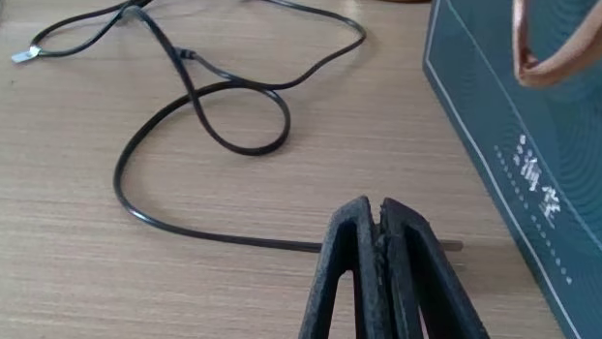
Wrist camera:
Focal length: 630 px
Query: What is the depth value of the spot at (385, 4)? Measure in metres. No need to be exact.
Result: The spot at (385, 4) sits about 0.50 m away.
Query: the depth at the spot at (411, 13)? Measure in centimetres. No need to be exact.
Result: It's about 49 cm away.
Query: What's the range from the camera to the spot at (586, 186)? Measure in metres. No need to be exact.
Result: Its depth is about 0.24 m.
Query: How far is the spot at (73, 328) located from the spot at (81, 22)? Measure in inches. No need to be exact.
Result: Close to 11 in.
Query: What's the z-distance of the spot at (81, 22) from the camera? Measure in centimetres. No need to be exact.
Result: The camera is 48 cm from the spot at (81, 22).
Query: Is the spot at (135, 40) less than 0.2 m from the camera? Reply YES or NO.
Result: NO
